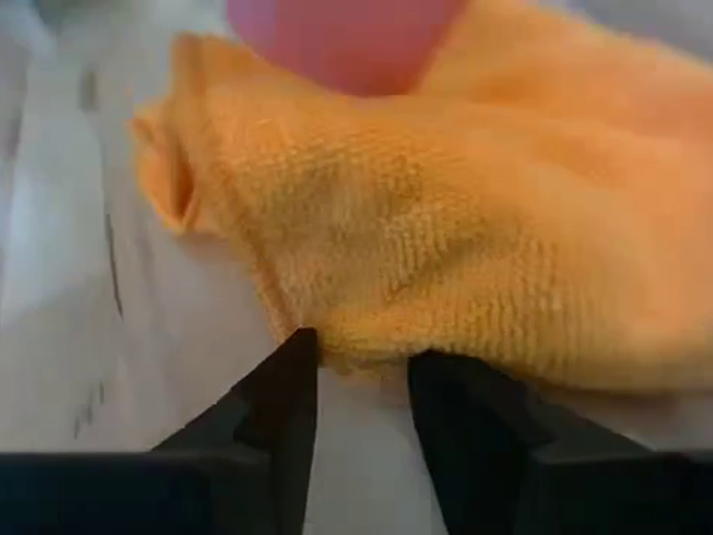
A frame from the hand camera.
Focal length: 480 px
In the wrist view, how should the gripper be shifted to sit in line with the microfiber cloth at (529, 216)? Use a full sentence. Depth aside, aligning with the microfiber cloth needs a move of 0.031 meters right and 0.032 meters up.
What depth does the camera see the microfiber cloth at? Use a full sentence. The distance between the lens and the microfiber cloth is 0.096 meters.
